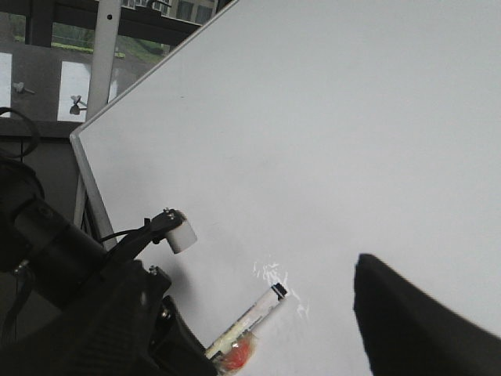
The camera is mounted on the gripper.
Do you see a whiteboard anywhere? True or false?
true
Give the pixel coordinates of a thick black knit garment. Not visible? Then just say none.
none
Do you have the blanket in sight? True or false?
false
